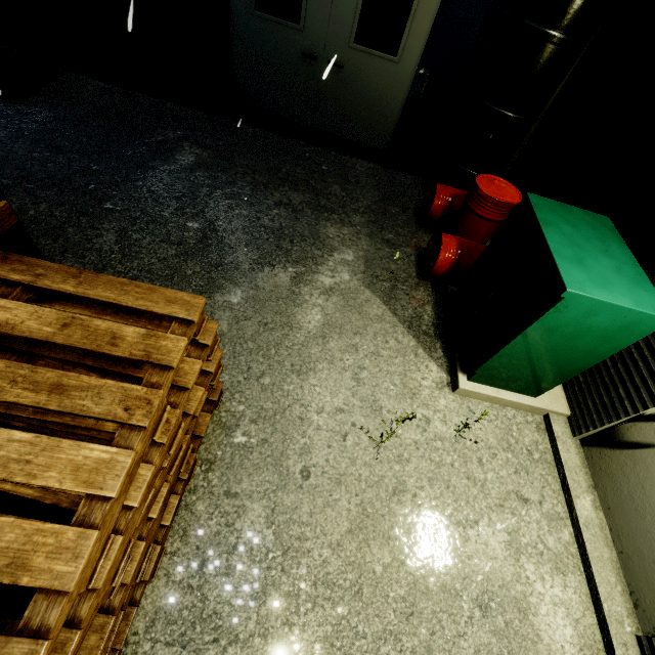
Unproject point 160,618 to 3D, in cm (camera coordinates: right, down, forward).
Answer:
(-104, 181, 204)

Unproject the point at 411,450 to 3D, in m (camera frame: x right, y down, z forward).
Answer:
(0.78, 1.14, 3.02)

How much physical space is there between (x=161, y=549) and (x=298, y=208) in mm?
4185

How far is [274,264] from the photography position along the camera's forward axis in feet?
13.2

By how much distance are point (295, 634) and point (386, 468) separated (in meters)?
1.29

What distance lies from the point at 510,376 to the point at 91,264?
175 inches

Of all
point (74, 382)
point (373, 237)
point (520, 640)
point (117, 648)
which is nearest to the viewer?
point (74, 382)

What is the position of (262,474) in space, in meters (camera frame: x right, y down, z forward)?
(-0.52, 1.18, 2.63)

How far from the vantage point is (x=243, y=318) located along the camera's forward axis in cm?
346

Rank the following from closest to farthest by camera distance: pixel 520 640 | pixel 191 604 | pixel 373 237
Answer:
pixel 191 604, pixel 520 640, pixel 373 237

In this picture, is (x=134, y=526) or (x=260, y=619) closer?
(x=134, y=526)

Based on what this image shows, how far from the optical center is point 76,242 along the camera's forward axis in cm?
356

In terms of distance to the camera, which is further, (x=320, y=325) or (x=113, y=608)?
(x=320, y=325)

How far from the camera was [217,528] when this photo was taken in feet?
7.75

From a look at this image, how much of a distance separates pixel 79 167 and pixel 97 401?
431cm

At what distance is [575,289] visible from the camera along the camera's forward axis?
2.33m

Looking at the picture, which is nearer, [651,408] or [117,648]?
[117,648]

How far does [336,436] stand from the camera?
2943 millimetres

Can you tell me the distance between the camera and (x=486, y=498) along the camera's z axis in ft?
9.55

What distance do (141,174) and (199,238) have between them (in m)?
1.46

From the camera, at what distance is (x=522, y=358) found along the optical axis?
2996 millimetres

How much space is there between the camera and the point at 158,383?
1.60 m

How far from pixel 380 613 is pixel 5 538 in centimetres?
226
